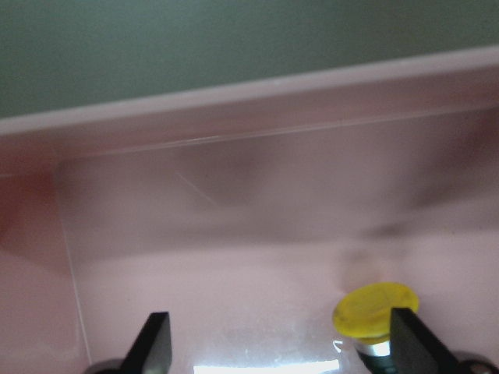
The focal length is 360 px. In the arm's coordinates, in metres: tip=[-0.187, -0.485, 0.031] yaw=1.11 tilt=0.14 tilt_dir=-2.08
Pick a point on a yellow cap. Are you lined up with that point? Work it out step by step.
Yellow cap: pixel (361, 315)
Spot straight below the gripper: (282, 291)
Offset right in the picture ≈ 0.037 m
Offset up in the picture ≈ 0.000 m
Picture right, in the arm's axes = (cos(yaw), sin(yaw)) = (cos(1.11), sin(1.11)) = (0.445, 0.896)
Picture up, in the arm's axes = (-sin(yaw), cos(yaw)) = (-0.896, 0.445)
Move = offset right * picture right + offset up * picture up = 0.037 * (0.445, 0.896) + 0.000 * (-0.896, 0.445) = (0.016, 0.033) m
Goal = tip + move = (-0.187, -0.485) + (0.016, 0.033) = (-0.171, -0.452) m
Length of the move = sqrt(0.016^2 + 0.033^2) = 0.037 m
Lined up (within 0.02 m)? 0.037 >= 0.02, so no
